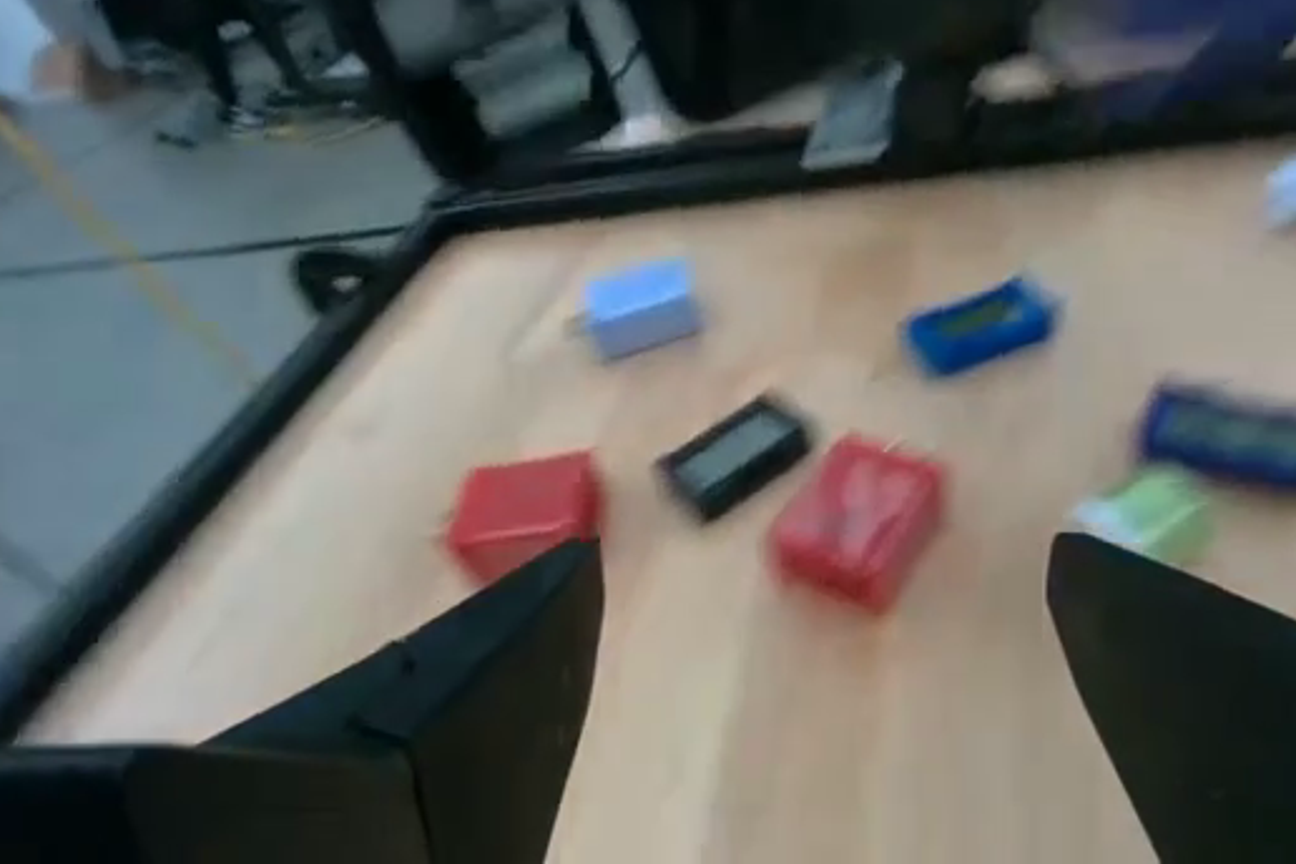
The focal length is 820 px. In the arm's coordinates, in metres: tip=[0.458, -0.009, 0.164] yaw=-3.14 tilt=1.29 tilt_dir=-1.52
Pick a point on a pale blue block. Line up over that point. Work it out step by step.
Pale blue block: at (644, 312)
Spot straight below the gripper: below the picture
Offset right in the picture ≈ -0.086 m
Offset up in the picture ≈ 0.307 m
Picture right, in the arm's axes = (cos(yaw), sin(yaw)) = (cos(-3.14), sin(-3.14)) = (-1.000, -0.002)
Picture up, in the arm's axes = (-sin(yaw), cos(yaw)) = (0.002, -1.000)
Move = offset right * picture right + offset up * picture up = -0.086 * (-1.000, -0.002) + 0.307 * (0.002, -1.000) = (0.087, -0.307) m
Goal = tip + move = (0.458, -0.009) + (0.087, -0.307) = (0.545, -0.316) m
Length of the move = sqrt(0.087^2 + (-0.307)^2) = 0.319 m
Lined up already (within 0.02 m)? 0.319 >= 0.02, so no
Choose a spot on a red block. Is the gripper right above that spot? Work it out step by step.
Red block: at (855, 526)
Spot straight below the gripper: below the picture
Offset right in the picture ≈ 0.007 m
Offset up in the picture ≈ 0.132 m
Picture right, in the arm's axes = (cos(yaw), sin(yaw)) = (cos(-3.14), sin(-3.14)) = (-1.000, -0.002)
Picture up, in the arm's axes = (-sin(yaw), cos(yaw)) = (0.002, -1.000)
Move = offset right * picture right + offset up * picture up = 0.007 * (-1.000, -0.002) + 0.132 * (0.002, -1.000) = (-0.007, -0.132) m
Goal = tip + move = (0.458, -0.009) + (-0.007, -0.132) = (0.451, -0.141) m
Length of the move = sqrt((-0.007)^2 + (-0.132)^2) = 0.132 m
Lined up (within 0.02 m)? 0.132 >= 0.02, so no
